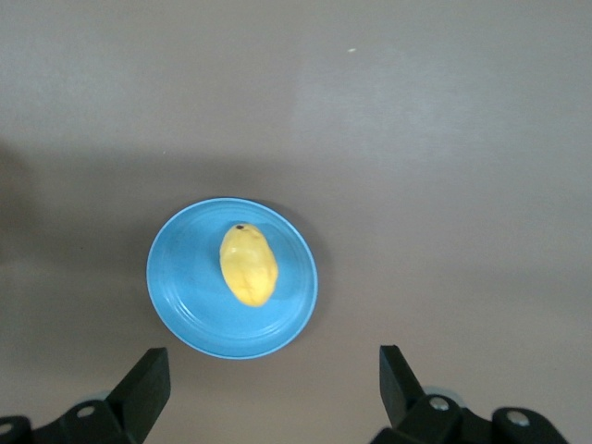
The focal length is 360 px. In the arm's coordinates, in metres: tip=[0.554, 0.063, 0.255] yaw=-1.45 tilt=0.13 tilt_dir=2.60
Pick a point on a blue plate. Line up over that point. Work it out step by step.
Blue plate: at (194, 301)
Where the gripper would land: (303, 228)
Error right in the picture ~ -0.133 m
Error up in the picture ~ -0.090 m
Picture right, in the arm's axes = (cos(yaw), sin(yaw)) = (cos(-1.45), sin(-1.45)) = (0.121, -0.993)
Picture up, in the arm's axes = (-sin(yaw), cos(yaw)) = (0.993, 0.121)
Move = error right * picture right + error up * picture up = -0.133 * (0.121, -0.993) + (-0.090) * (0.993, 0.121) = (-0.105, 0.121) m
Goal = tip + move = (0.554, 0.063) + (-0.105, 0.121) = (0.449, 0.184) m
Length of the move = sqrt((-0.105)**2 + 0.121**2) = 0.160 m
Lined up to begin with (within 0.02 m)? 0.160 >= 0.02, so no
